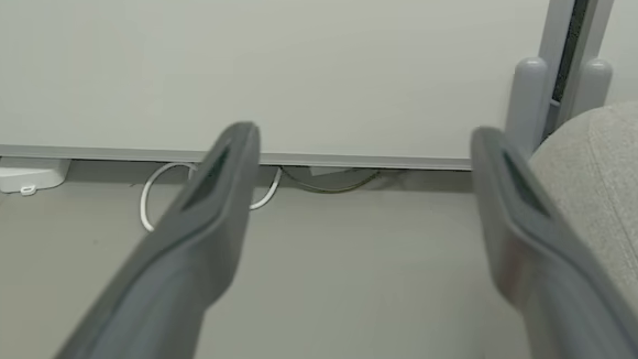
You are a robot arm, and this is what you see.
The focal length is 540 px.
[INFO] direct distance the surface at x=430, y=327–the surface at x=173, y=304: 59.5 cm
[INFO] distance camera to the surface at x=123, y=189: 83.2 cm
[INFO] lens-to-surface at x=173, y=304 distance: 7.4 cm
